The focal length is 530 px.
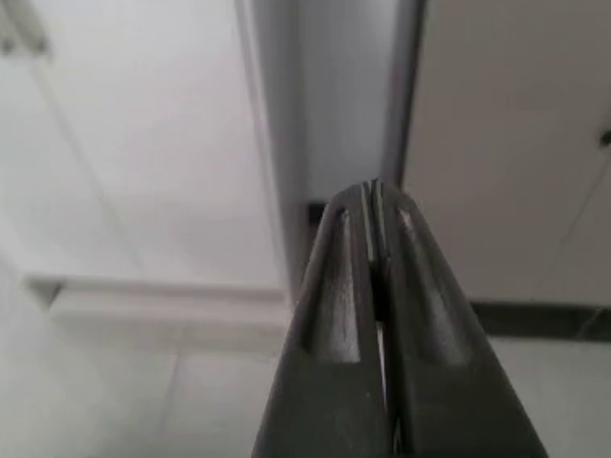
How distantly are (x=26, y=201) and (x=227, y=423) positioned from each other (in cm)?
58.1

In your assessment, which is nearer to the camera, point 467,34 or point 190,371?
point 467,34

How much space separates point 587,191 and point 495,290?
0.407 meters

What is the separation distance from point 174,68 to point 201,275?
54.8 cm

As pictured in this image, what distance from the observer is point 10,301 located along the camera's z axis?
1154 millimetres

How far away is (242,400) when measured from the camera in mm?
1066

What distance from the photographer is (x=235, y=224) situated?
103.5cm

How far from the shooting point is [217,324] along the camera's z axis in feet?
3.748

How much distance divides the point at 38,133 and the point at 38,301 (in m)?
0.436

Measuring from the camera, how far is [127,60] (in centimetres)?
72.1

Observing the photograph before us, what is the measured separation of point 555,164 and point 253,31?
508 millimetres

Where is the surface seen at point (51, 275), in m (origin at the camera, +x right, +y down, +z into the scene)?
(-0.557, 0.102, 1.188)

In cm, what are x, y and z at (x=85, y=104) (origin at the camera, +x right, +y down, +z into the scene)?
(-32.8, -18.6, 80.3)

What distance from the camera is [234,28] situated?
66.1 cm

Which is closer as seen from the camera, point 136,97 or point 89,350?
point 136,97

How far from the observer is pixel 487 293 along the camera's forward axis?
1.240 m

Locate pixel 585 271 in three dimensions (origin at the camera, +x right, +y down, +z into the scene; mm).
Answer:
(601, 90, 1113)

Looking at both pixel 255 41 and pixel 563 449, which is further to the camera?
pixel 563 449

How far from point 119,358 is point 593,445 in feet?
3.160

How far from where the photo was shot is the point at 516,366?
1.080 metres

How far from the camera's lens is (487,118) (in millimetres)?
751
